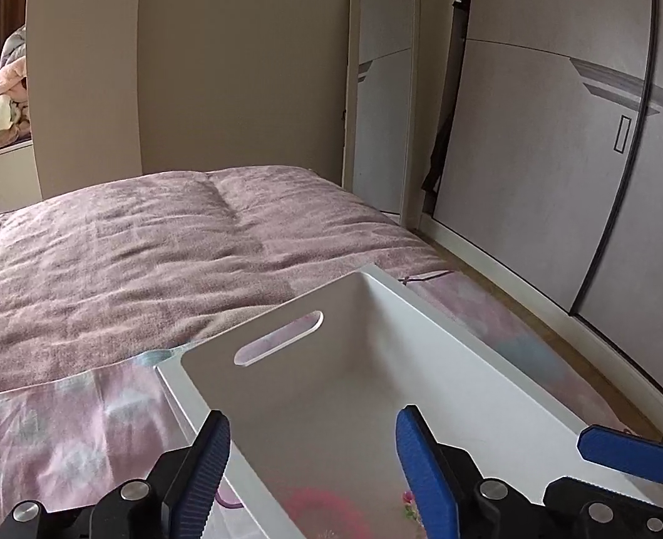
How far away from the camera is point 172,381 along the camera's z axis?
0.682ft

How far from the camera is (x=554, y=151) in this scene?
130.3cm

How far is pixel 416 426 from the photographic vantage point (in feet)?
0.342

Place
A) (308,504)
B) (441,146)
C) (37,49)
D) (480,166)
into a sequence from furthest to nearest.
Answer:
1. (441,146)
2. (480,166)
3. (37,49)
4. (308,504)

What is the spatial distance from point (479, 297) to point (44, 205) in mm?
825

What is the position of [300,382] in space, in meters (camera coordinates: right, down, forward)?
(-0.026, 0.093, 0.309)

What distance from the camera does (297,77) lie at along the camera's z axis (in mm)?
1395

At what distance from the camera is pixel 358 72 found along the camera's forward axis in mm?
1466

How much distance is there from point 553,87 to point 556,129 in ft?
0.589

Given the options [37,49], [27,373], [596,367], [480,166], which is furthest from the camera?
[480,166]

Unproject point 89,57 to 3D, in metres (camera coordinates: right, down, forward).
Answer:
(-0.741, -0.710, 0.908)

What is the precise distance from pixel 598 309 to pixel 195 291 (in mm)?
1478

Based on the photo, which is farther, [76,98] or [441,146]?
[441,146]

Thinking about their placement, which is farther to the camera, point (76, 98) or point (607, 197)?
point (607, 197)

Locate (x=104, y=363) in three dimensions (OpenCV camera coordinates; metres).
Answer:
(-0.220, 0.086, 0.319)

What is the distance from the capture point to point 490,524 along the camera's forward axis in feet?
0.211

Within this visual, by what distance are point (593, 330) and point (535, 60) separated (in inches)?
44.11

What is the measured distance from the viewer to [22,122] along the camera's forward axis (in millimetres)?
1153

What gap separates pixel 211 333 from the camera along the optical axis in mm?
370

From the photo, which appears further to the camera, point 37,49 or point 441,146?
point 441,146

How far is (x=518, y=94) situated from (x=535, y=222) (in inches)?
21.75

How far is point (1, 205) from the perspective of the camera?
1.168 m

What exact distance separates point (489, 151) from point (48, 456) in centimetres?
181.0
